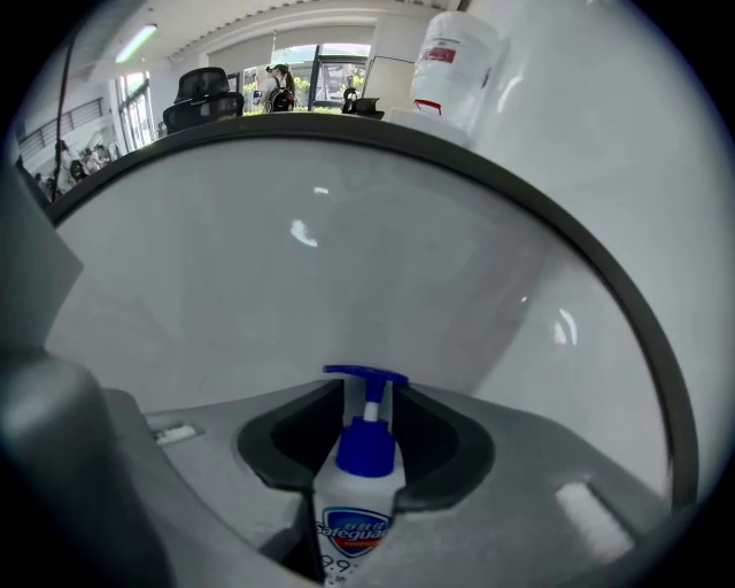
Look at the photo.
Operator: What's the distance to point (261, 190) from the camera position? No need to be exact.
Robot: About 0.07 m
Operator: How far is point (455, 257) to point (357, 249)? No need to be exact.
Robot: About 0.04 m
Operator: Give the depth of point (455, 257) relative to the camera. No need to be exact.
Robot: About 0.07 m
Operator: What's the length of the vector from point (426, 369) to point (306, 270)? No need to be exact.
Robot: About 0.08 m
